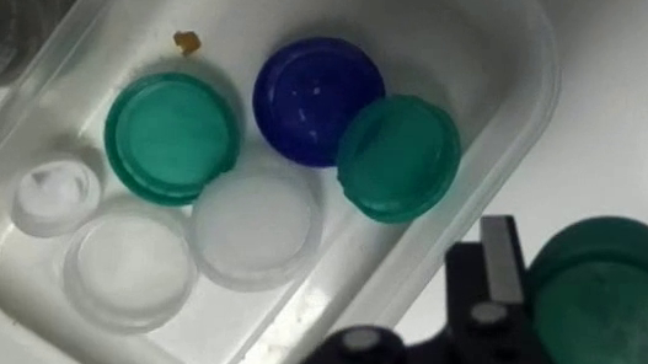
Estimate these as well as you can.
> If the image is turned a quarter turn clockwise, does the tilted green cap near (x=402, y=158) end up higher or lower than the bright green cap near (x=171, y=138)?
lower
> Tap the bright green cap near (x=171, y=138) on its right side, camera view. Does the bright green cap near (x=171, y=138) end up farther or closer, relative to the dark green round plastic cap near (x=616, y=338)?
farther
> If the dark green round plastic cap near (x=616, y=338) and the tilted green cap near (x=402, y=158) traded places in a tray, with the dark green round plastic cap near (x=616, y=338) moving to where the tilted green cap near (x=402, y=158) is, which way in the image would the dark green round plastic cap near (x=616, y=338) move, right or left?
left
